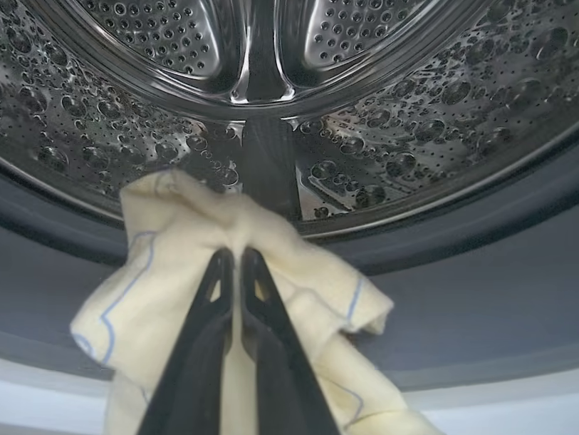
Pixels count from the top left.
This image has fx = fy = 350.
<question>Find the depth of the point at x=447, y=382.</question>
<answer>Around 0.160 metres</answer>
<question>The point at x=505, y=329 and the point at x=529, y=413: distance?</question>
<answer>Around 0.083 metres</answer>
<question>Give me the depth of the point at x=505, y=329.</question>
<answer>Around 0.149 metres</answer>
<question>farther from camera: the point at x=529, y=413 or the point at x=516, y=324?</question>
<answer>The point at x=529, y=413</answer>
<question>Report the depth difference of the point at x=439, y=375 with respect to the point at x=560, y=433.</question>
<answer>Around -0.037 metres</answer>
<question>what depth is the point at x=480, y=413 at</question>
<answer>Around 0.204 metres</answer>
